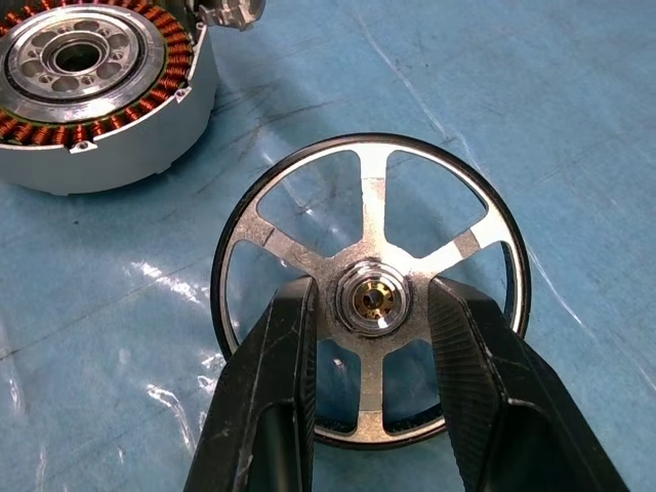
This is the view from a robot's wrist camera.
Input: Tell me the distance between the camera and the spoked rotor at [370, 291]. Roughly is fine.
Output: ~10cm
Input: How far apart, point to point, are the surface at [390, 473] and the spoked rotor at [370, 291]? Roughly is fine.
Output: ~5cm
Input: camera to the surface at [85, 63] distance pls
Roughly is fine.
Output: ~14cm
